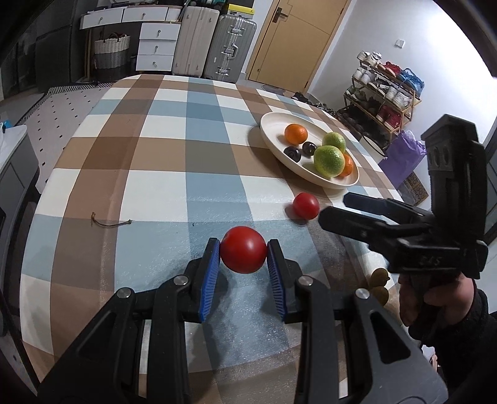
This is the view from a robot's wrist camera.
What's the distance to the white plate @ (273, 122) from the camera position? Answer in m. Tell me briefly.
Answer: In this image, the depth of the white plate @ (273, 122) is roughly 0.336 m.
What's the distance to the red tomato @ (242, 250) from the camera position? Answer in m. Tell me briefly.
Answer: In this image, the depth of the red tomato @ (242, 250) is roughly 0.110 m.
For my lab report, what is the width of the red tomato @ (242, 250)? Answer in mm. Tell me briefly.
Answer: The span of the red tomato @ (242, 250) from edge to edge is 29 mm.
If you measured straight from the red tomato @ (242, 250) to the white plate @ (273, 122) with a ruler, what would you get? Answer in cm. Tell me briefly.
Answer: The distance separating the red tomato @ (242, 250) and the white plate @ (273, 122) is roughly 28.7 cm.
